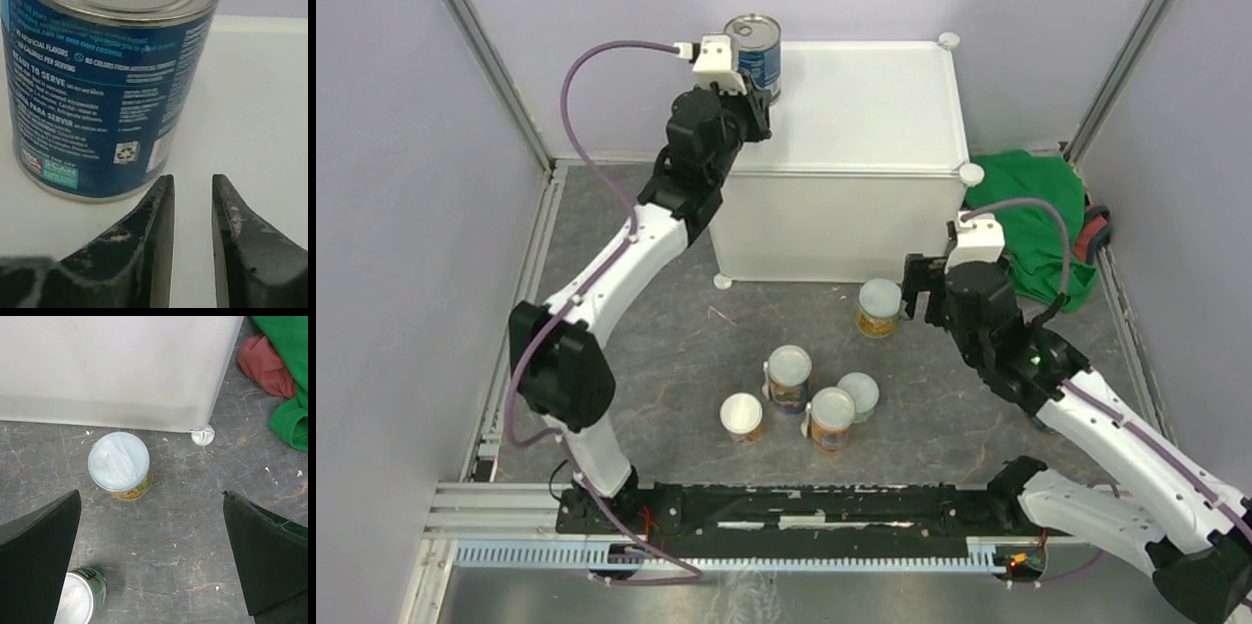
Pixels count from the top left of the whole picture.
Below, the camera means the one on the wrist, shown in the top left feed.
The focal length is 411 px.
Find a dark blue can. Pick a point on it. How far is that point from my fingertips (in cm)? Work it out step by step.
Where the fingertips would meet: at (191, 183), depth ≈ 14.9 cm
Dark blue can: at (106, 52), depth ≈ 13.7 cm
Ahead = object depth − fingertip depth = 13.7 − 14.9 = -1.2 cm
Right of the fingertips ≈ -2.8 cm
Down from the fingertips ≈ -4.5 cm
Straight-line distance = √(ahead² + right² + down²) = √((-1.2)² + (-2.8)² + (-4.5)²) = 5.4 cm
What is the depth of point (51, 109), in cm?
16.0
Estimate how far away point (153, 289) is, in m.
0.07
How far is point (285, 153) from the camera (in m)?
0.25
